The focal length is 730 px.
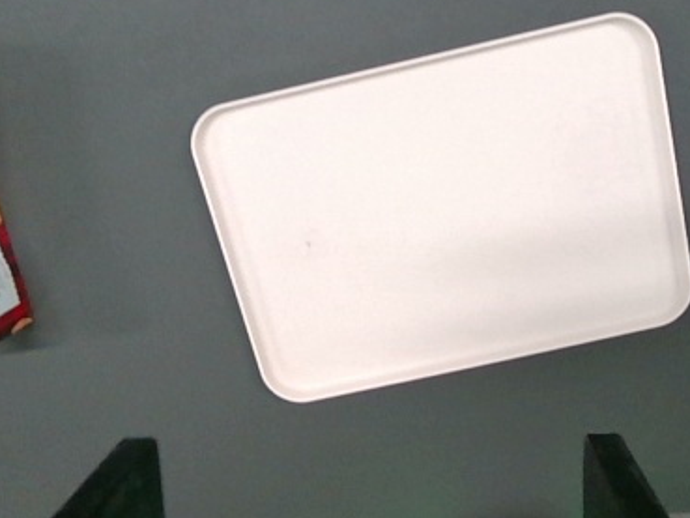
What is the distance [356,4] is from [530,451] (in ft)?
1.338

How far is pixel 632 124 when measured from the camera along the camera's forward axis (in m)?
0.545

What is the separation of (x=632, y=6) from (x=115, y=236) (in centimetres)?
45.0

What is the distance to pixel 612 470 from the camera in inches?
5.00

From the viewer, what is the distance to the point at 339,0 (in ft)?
1.767

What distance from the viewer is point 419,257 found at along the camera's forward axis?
1.956 ft

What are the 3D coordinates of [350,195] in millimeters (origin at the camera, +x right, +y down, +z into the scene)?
(5, -52, 586)

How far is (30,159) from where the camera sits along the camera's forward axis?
60.2 cm

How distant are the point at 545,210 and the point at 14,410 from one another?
48.7cm

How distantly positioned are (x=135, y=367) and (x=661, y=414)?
45.6 centimetres

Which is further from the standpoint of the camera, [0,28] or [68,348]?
[68,348]

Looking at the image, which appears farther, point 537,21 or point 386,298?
point 386,298

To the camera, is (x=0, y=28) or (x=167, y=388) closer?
(x=0, y=28)

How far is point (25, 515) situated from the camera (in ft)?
2.292

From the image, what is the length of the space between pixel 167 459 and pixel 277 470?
0.318 feet

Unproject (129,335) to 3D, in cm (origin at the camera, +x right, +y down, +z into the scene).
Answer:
(-18.0, 6.3, 64.0)

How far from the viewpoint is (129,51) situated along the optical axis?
567 millimetres

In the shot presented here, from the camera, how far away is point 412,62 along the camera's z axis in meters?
0.542

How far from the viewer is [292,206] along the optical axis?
0.590 meters

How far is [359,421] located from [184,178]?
256mm

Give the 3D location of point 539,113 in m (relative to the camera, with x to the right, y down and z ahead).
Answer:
(0.152, -0.114, 0.549)
